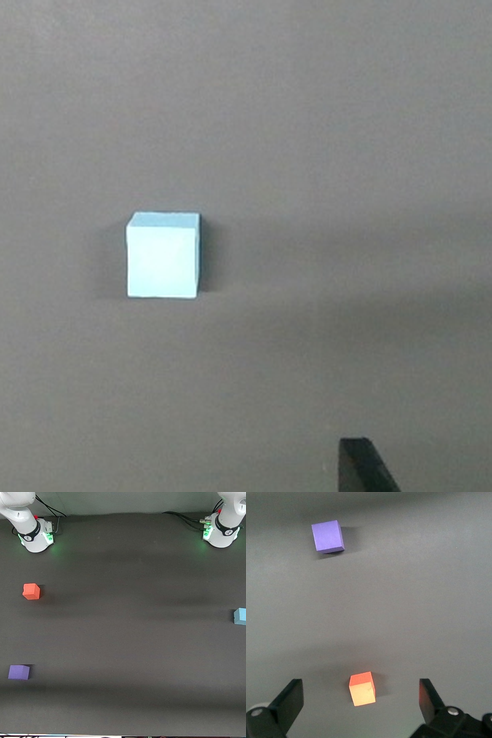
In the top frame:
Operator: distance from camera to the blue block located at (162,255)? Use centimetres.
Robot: 51.4 cm
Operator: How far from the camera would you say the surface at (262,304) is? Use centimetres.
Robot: 59.5 cm
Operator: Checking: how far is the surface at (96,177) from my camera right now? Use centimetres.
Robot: 56.1 cm
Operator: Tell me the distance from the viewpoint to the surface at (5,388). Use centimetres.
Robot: 60.9 cm
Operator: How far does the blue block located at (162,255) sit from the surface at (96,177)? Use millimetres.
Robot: 108 mm
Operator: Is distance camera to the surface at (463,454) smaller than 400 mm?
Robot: No
